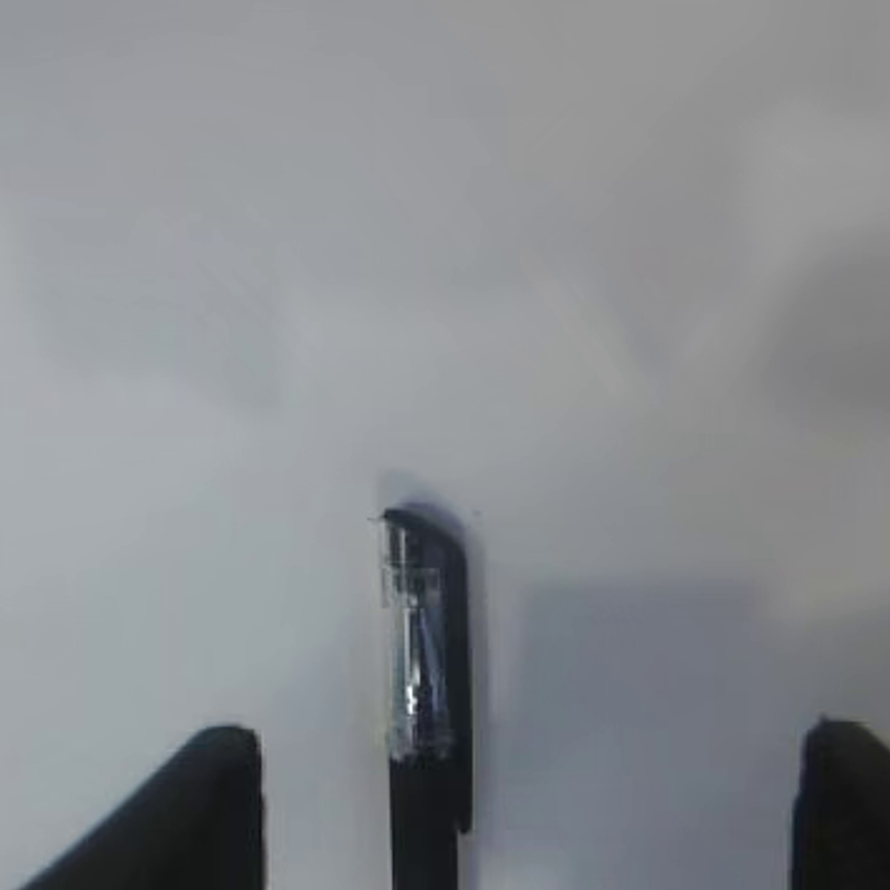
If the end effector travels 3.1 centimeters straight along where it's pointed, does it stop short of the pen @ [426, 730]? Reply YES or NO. YES
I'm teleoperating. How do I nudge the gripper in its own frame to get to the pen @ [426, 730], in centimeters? Measured from the fingertips in the gripper's frame, the pen @ [426, 730] lies 1.5 centimeters left, 3.1 centimeters down and 6.4 centimeters forward.
